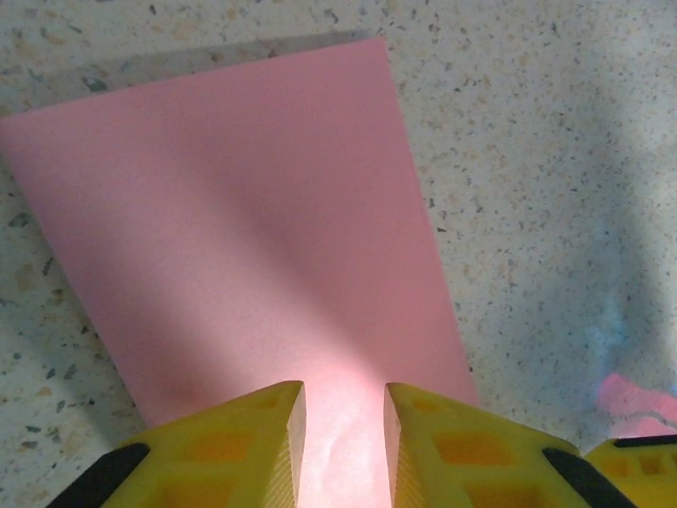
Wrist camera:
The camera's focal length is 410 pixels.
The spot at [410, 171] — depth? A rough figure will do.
That's 132 millimetres.
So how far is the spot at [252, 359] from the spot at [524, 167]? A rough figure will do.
Around 128 millimetres, point to point.
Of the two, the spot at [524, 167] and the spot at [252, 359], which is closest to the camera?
The spot at [252, 359], I think.
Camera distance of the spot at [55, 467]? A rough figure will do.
It's about 85 millimetres away.
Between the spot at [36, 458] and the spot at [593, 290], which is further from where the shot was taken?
The spot at [593, 290] is deeper.
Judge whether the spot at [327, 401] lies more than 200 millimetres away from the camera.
no
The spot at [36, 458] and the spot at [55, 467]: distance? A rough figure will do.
Best guess: 4 millimetres.
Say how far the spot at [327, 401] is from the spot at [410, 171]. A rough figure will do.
Close to 75 millimetres.
